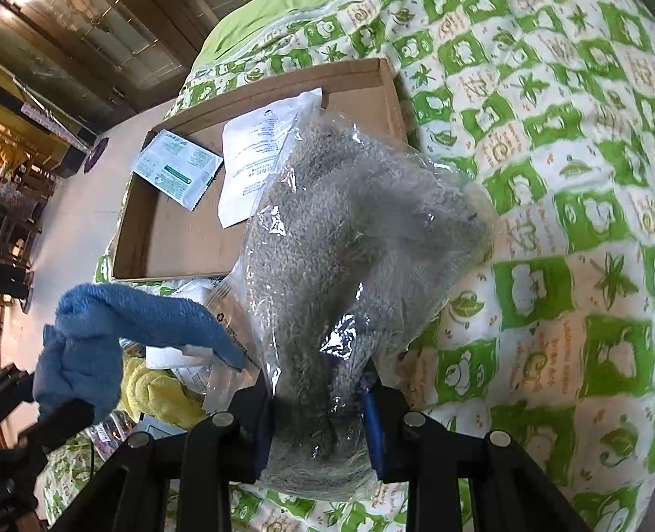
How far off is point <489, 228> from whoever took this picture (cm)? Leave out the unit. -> 10.4
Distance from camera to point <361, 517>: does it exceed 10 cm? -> Yes.
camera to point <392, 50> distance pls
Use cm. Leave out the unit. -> 22.7
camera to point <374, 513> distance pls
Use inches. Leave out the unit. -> 5.0
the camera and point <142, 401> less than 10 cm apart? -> No.
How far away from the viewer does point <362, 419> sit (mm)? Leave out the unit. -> 89
